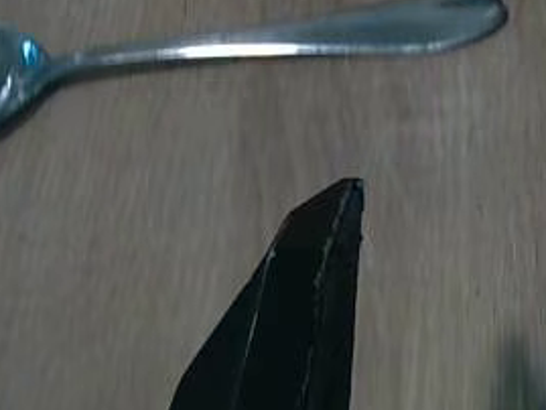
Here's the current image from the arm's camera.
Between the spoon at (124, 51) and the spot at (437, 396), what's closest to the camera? spot at (437, 396)
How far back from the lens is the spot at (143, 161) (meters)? 0.225
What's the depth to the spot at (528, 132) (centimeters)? 19.3
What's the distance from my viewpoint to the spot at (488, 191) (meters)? 0.190
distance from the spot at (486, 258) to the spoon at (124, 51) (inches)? 4.7
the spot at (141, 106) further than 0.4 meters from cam no
